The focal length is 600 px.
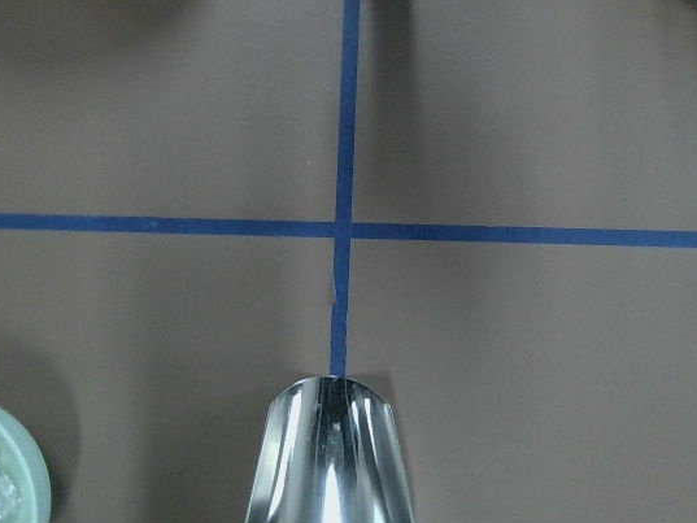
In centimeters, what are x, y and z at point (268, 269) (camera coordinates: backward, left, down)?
(-37.4, 5.0, 0.5)

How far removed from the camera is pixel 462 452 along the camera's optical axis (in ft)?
1.20

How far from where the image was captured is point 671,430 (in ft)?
1.19

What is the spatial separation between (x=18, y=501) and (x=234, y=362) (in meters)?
0.16

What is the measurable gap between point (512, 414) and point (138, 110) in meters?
0.30

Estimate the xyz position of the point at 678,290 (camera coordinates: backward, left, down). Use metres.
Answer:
(-0.369, -0.201, 0.017)

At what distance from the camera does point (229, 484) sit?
366 millimetres

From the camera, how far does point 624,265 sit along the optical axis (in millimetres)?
370

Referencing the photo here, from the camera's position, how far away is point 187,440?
14.47 inches

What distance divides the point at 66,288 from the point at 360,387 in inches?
7.64

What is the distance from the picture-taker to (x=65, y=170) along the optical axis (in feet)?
1.24

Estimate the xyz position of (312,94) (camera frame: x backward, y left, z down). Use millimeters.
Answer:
(-380, 23, -106)

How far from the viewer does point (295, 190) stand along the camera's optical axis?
1.234 ft

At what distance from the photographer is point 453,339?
0.37m

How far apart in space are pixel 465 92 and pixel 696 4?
0.15 metres

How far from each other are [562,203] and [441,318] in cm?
10.3

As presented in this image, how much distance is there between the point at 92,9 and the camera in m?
0.39

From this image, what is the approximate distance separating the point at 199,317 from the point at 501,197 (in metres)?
0.20
